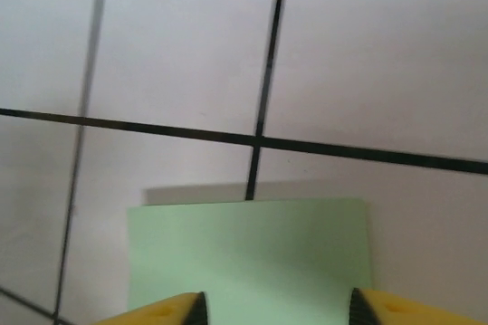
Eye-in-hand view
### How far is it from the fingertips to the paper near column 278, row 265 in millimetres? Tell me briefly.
I'd put it at 33 millimetres.

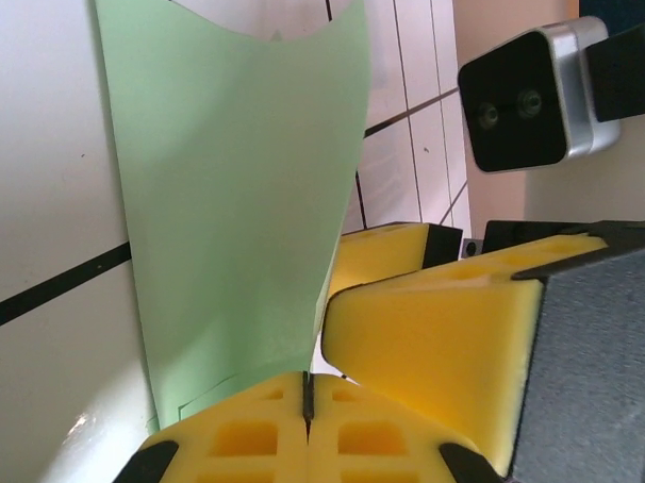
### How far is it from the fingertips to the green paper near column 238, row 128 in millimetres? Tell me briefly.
I'd put it at 84 millimetres.

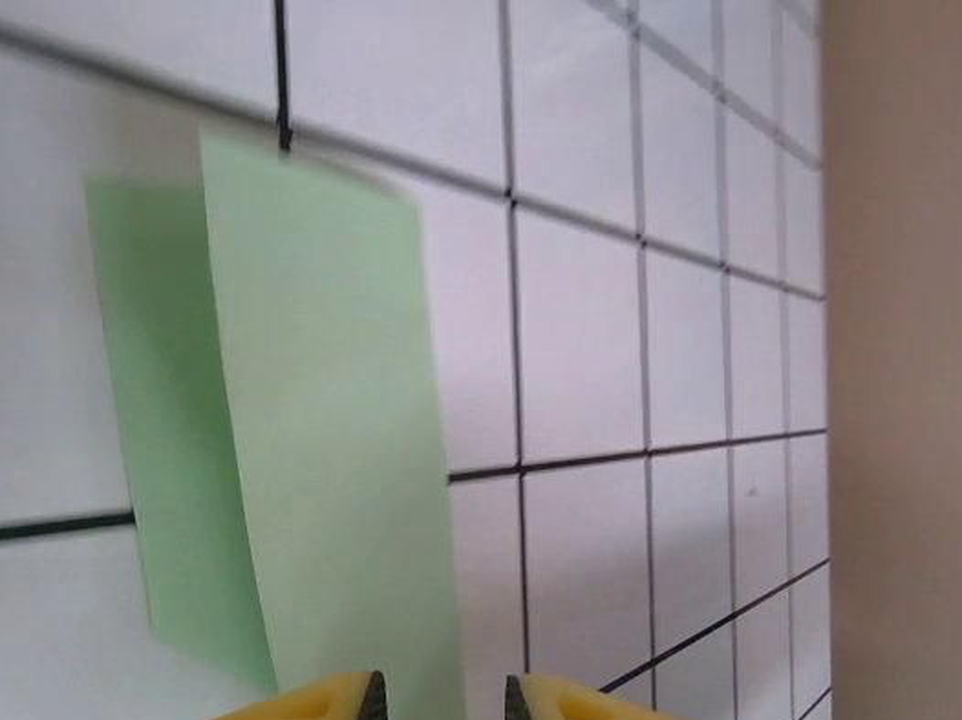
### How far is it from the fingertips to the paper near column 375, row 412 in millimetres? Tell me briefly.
I'd put it at 128 millimetres.

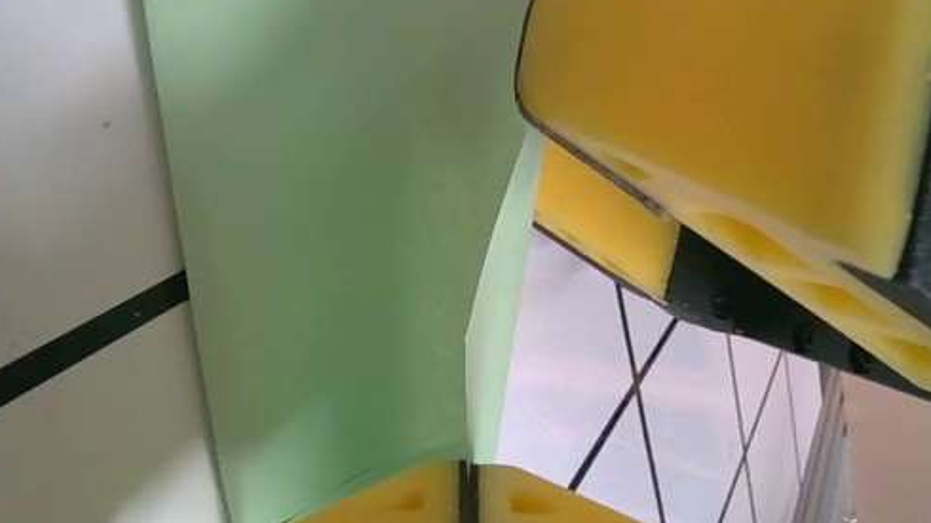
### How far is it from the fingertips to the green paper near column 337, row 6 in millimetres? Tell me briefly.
I'd put it at 83 millimetres.

